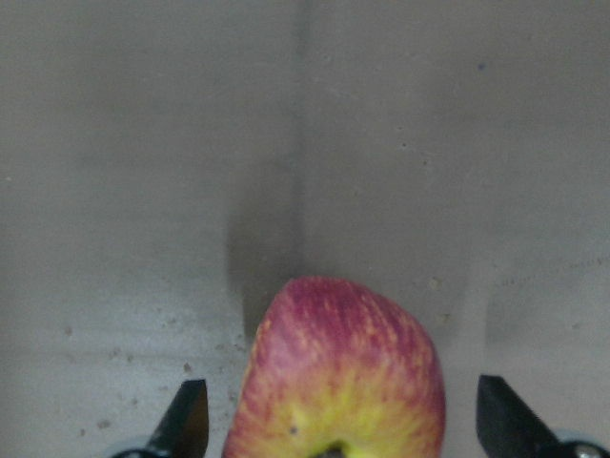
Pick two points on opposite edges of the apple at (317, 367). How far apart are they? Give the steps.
Actual span ≈ 5.0 cm
Opposite edges: (247, 367), (439, 367)
Span in pixels = 439 − 247 = 192 px
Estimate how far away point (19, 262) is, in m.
0.15
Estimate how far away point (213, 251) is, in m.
0.15
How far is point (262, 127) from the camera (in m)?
0.15
